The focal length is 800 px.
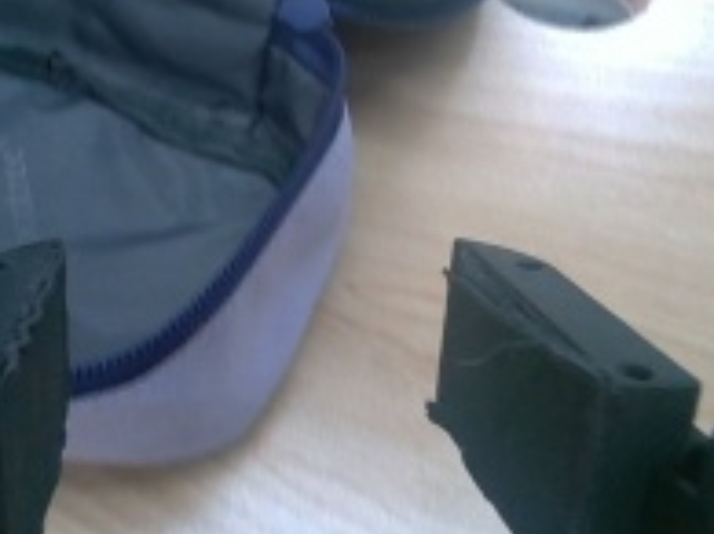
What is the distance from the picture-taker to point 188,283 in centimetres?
18.5

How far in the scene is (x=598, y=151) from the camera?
8.95 inches

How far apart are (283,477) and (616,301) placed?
89mm

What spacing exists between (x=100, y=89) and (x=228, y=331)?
0.103 metres

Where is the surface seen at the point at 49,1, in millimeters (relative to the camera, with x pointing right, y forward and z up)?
(-89, 218, 78)

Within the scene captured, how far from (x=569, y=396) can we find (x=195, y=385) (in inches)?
3.20

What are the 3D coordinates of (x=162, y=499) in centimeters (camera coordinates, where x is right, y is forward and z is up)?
(-4.1, 16.3, -4.9)

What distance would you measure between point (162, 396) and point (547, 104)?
147 millimetres

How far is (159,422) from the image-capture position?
14.6 cm

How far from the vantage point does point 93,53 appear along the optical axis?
21.7 cm

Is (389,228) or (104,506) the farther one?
(389,228)

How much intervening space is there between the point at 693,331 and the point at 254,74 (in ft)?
0.392

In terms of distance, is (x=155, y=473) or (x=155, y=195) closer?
(x=155, y=473)

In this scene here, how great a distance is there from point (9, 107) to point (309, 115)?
8.7cm

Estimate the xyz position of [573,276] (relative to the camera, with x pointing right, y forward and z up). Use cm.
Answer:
(5.0, 20.4, -0.2)

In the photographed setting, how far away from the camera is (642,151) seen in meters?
0.228

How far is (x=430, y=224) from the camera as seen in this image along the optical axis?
0.685 ft

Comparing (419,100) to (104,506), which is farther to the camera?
(419,100)

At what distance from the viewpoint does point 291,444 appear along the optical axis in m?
0.172

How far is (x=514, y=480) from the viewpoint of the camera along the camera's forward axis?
88mm

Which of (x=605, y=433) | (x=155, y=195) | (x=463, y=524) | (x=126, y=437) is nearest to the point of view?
(x=605, y=433)

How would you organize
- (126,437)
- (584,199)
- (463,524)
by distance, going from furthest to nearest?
(584,199) → (463,524) → (126,437)

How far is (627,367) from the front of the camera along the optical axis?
78 millimetres
